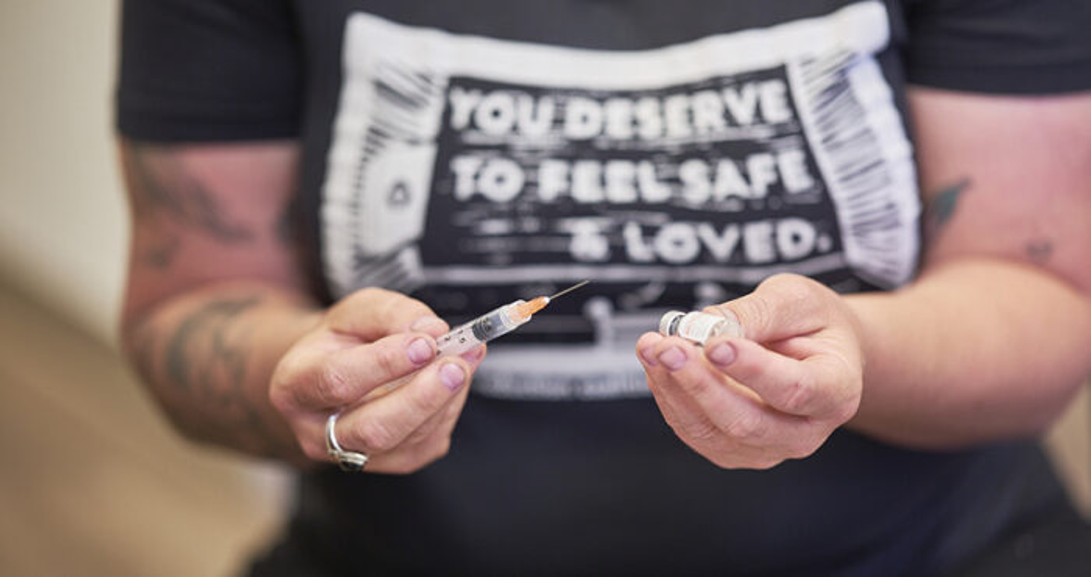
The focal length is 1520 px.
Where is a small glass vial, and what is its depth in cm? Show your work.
Position in the image: (697, 326)
Edges: (660, 323), (741, 328)
Size in pixels = √((741 - 660)² + (328 - 323)²) = 81 px
Real size ≈ 3.0 cm
Distance from the camera = focal length × real size / size in pixels = 1520 × 3.0 / 81 = 56.3 cm
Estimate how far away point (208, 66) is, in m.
0.721
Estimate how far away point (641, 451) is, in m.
0.697
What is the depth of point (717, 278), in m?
0.664
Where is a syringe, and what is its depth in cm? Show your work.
Position in the image: (482, 331)
Edges: (363, 398), (589, 281)
Size in pixels = √((589 - 363)² + (398 - 281)²) = 254 px
Real size ≈ 9.8 cm
Distance from the camera = focal length × real size / size in pixels = 1520 × 9.8 / 254 = 58.6 cm
